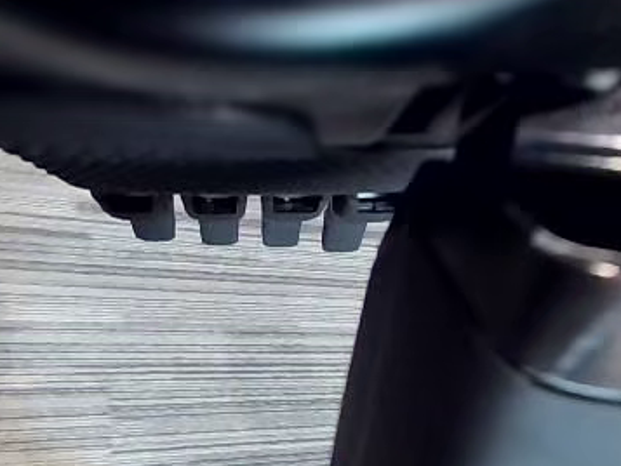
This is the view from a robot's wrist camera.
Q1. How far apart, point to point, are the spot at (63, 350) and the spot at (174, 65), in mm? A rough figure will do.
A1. About 522 millimeters.

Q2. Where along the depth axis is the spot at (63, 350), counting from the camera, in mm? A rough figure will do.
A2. About 493 millimeters.

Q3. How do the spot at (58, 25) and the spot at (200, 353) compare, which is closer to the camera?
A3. The spot at (58, 25).

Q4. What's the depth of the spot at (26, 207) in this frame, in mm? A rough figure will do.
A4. About 512 millimeters.

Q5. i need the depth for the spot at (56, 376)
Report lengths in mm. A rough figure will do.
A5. About 484 millimeters.

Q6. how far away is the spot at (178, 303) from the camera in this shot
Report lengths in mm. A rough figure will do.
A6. About 559 millimeters.

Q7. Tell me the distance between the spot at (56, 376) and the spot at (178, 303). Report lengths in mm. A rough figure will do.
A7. About 144 millimeters.

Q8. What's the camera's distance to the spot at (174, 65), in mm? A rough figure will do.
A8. About 47 millimeters.

